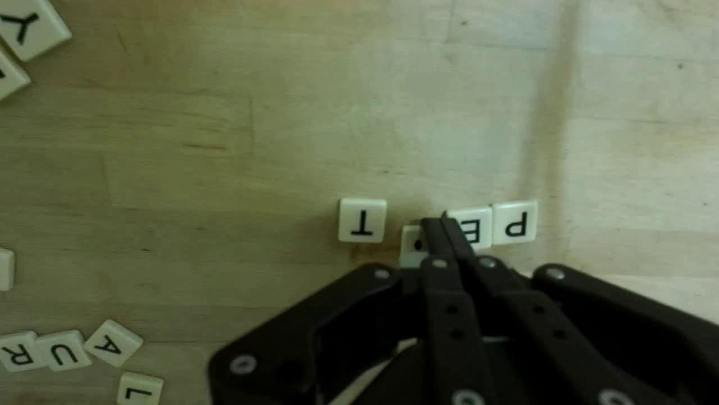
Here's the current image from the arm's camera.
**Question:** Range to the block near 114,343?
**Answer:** about 18.6 cm

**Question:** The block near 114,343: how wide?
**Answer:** about 1.9 cm

